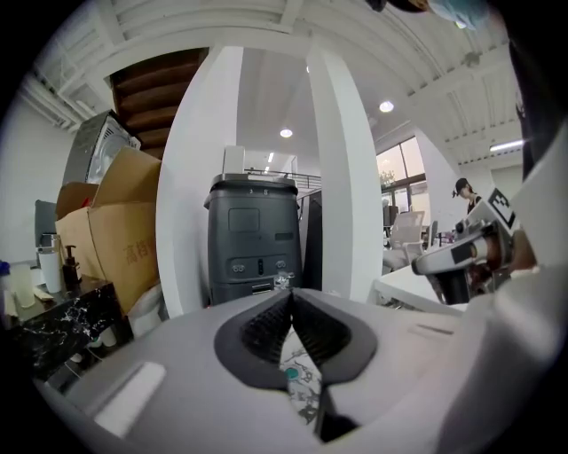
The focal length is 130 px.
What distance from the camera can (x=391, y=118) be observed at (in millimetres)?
3525

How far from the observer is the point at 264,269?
68.8 cm

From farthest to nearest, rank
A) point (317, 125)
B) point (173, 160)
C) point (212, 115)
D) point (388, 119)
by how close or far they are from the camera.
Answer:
point (388, 119) → point (212, 115) → point (317, 125) → point (173, 160)

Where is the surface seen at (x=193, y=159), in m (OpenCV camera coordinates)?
(-0.570, -0.404, 0.682)

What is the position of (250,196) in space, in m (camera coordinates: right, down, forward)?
(-0.186, -0.146, 0.682)

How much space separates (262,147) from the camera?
5694mm

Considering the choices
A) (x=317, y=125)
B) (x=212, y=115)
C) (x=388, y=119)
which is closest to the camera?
(x=317, y=125)

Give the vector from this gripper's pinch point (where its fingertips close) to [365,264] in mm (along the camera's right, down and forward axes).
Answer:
(335, 123, 405)

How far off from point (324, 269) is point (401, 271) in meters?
0.431

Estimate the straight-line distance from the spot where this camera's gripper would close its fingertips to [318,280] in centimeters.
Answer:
89.2

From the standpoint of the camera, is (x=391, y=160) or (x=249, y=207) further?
(x=391, y=160)

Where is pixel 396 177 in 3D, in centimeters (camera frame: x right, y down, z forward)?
(488.2, -205.5, 473.6)

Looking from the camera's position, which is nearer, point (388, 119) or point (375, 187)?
point (375, 187)

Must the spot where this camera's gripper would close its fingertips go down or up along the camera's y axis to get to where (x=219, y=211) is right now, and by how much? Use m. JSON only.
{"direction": "up", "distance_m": 0.118}

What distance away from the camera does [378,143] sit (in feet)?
15.848

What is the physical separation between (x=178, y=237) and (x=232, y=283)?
0.361m

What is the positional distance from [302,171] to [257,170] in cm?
218.7

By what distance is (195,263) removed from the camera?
2.429ft

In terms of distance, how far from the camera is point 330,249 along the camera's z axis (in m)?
0.659

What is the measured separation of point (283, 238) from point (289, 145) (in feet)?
20.513

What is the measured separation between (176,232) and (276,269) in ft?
1.796

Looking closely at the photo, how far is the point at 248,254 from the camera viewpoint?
2.176 ft

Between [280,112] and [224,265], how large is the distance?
5.598 m

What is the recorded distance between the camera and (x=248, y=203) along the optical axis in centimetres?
67.7

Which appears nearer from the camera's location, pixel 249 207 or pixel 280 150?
pixel 249 207

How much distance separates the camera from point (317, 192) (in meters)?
0.989

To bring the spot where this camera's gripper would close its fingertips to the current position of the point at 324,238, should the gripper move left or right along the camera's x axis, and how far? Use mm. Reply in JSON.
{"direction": "right", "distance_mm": 205}
